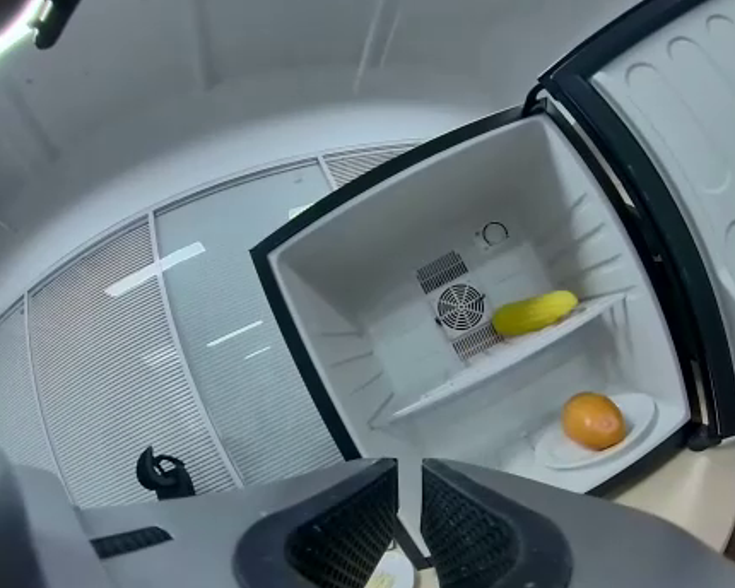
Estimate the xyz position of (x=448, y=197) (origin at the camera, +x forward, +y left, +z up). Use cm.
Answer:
(34.5, -10.9, 13.8)

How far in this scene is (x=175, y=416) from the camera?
1.047 metres

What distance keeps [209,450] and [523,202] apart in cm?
148.2

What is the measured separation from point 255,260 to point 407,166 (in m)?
0.208

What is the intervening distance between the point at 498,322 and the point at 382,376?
21.8 cm

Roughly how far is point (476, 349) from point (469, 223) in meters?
0.226

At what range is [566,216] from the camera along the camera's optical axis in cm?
28.0

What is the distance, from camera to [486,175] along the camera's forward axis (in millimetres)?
323

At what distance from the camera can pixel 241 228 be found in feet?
4.755

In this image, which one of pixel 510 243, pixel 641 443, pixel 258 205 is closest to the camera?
pixel 641 443

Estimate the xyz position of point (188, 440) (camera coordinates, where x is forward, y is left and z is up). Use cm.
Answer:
(101.7, 88.3, -65.3)

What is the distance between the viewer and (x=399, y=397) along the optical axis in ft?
1.397

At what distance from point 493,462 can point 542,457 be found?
9.6cm

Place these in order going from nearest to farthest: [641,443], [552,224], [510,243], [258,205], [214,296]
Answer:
[641,443]
[552,224]
[510,243]
[214,296]
[258,205]

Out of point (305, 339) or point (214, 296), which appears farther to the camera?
point (214, 296)

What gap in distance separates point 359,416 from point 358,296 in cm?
22.8

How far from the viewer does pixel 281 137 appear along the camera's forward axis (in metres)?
1.732

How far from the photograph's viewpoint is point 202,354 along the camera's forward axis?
1174 millimetres

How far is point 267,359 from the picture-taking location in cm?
121.3

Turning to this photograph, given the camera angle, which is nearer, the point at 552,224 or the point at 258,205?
the point at 552,224

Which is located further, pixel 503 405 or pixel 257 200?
pixel 257 200

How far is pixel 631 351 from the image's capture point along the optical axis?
22.9 centimetres

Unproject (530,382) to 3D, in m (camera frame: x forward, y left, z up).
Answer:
(0.376, -0.284, -0.149)
